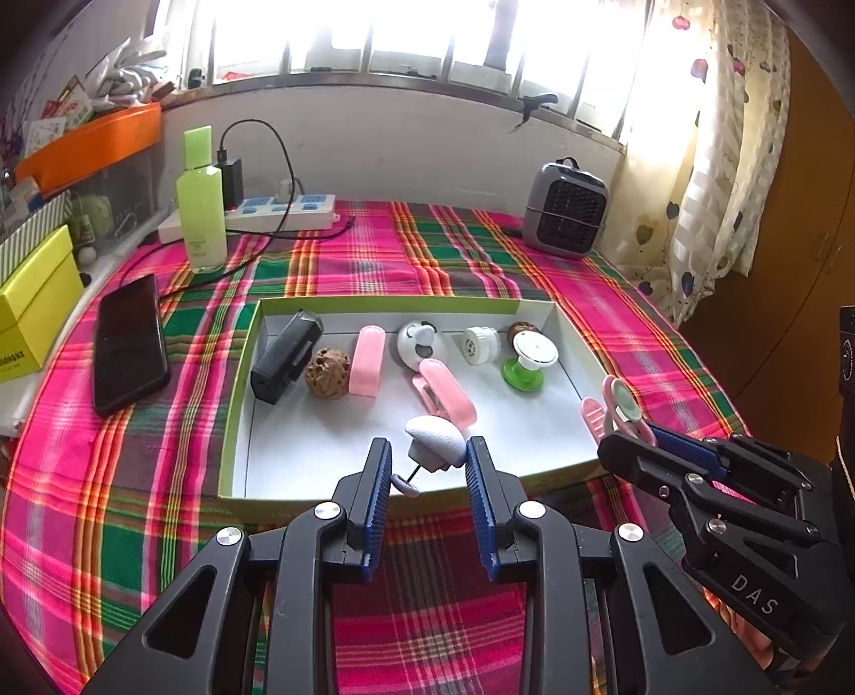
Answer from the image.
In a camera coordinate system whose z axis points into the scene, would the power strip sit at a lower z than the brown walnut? no
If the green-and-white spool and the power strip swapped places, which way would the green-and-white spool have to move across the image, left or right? left
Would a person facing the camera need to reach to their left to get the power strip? no
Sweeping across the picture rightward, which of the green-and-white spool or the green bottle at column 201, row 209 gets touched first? the green bottle
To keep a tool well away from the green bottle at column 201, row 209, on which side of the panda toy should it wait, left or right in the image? right
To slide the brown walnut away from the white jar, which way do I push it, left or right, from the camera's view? left
